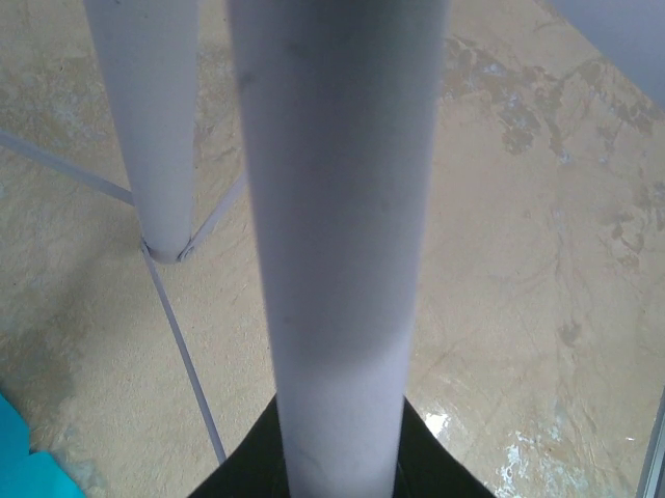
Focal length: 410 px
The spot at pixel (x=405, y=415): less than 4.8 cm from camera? No
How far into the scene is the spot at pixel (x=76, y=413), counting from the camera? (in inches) Around 7.1 in
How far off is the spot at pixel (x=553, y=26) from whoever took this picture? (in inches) Around 16.9 in
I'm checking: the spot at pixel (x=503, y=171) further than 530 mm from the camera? No
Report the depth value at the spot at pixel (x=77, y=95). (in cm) Around 23.1 cm
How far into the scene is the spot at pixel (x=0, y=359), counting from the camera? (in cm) Around 17.9 cm
